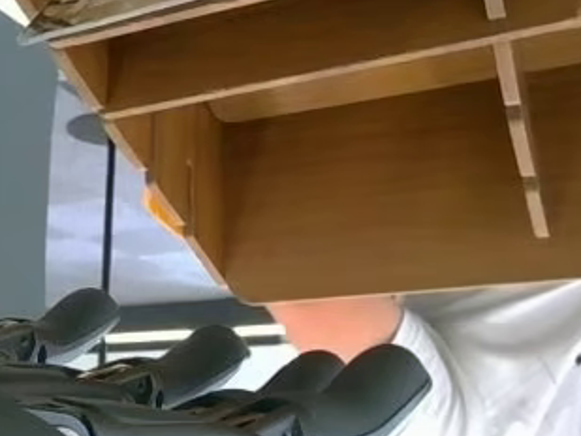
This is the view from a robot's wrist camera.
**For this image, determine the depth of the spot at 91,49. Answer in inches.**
7.9 inches.

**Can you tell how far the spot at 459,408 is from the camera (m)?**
0.722 meters.

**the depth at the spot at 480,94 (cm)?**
24.2 centimeters.

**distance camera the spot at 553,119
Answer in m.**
0.234 meters.

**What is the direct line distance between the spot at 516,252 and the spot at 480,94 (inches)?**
1.8 inches.

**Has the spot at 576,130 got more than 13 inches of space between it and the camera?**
No.

